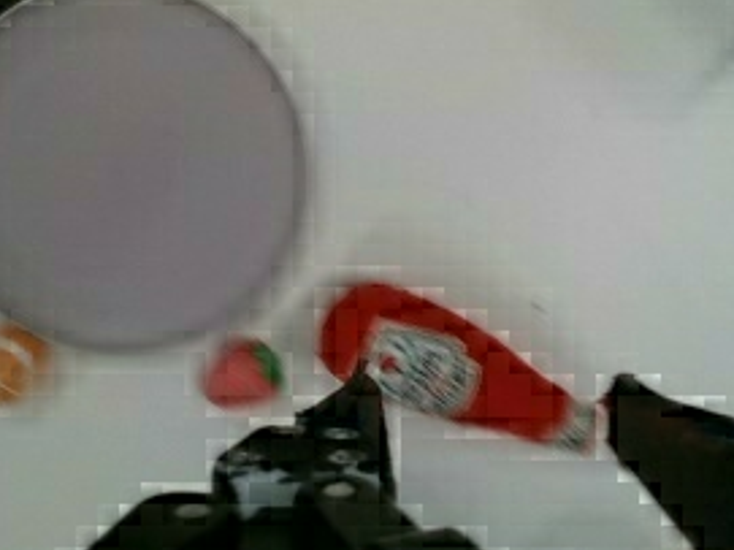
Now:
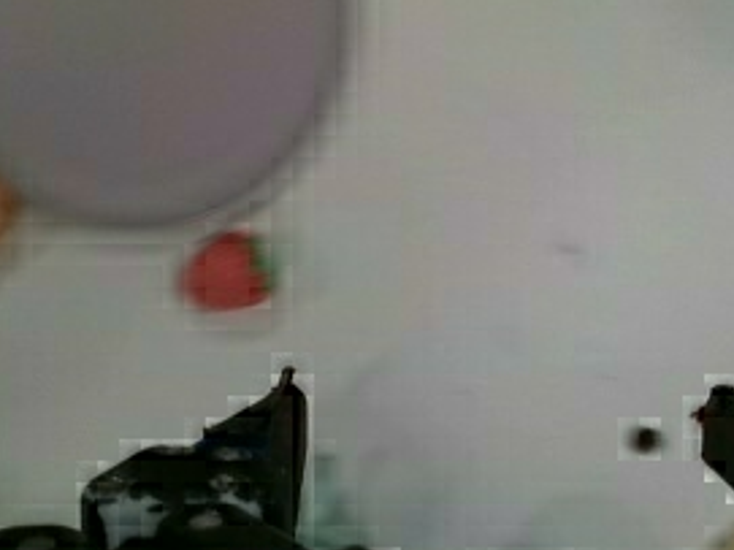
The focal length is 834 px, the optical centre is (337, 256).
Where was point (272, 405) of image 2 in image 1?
on the gripper
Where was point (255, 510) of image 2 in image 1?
on the gripper
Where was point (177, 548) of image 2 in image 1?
on the gripper
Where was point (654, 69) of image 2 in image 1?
out of view
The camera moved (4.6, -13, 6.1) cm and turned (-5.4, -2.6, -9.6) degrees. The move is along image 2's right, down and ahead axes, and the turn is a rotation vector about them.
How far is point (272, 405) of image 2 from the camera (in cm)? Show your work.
Same point in image 1: it moves with the camera, so can't triangulate
Depth by eye: about 13.7 cm
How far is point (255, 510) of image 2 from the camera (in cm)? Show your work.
Same point in image 1: it moves with the camera, so can't triangulate
Depth by eye: about 10.6 cm
